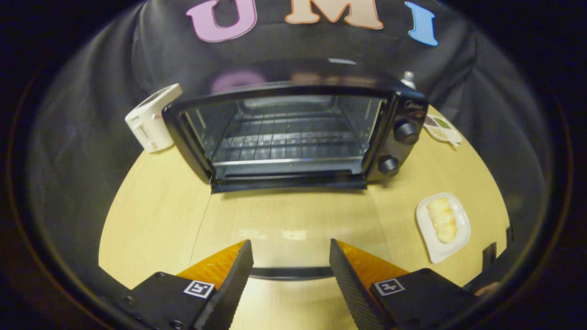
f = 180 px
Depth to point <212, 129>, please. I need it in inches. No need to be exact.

11 inches

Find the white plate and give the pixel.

<430, 247>

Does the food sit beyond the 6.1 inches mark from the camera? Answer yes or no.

yes

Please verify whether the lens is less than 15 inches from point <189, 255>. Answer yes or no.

yes

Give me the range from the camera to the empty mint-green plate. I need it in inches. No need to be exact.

not in this picture

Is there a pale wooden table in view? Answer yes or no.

yes

